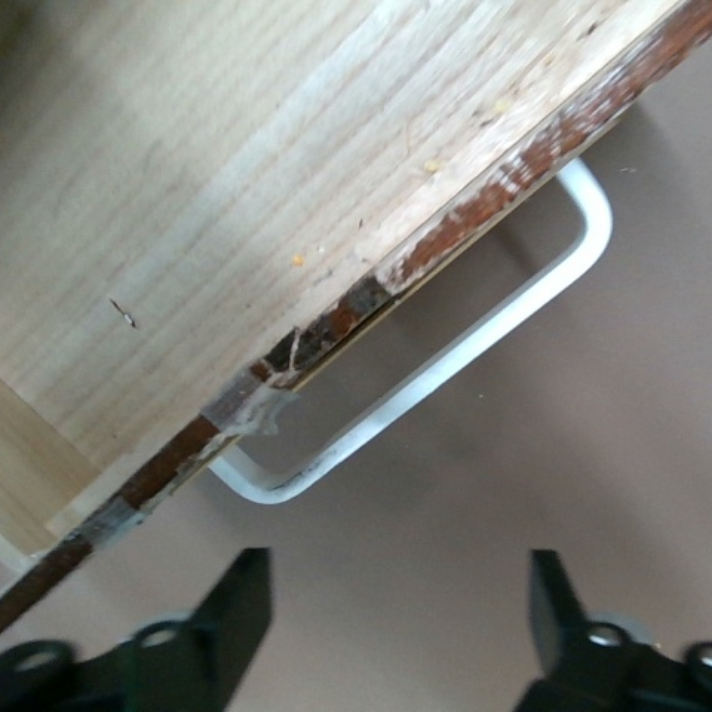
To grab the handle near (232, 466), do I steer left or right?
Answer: left
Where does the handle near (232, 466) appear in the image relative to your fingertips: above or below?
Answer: above
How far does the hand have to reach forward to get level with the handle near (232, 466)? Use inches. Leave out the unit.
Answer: 2.1
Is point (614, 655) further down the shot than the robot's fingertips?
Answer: yes
